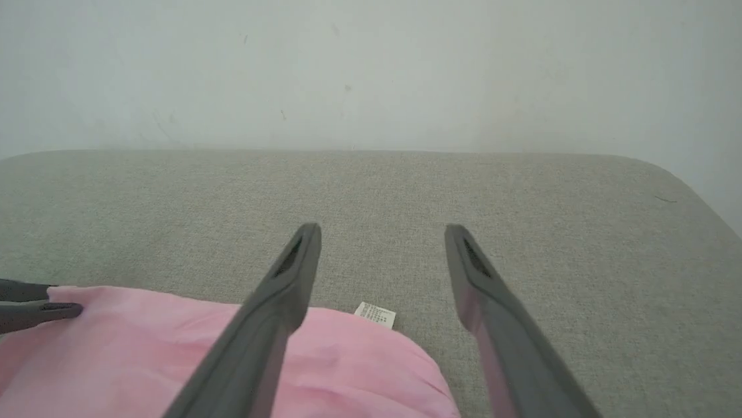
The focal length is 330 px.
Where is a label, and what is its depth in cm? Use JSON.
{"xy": [375, 315], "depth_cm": 23.4}
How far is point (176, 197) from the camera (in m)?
0.365
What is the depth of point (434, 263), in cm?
27.2
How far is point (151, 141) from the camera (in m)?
0.668
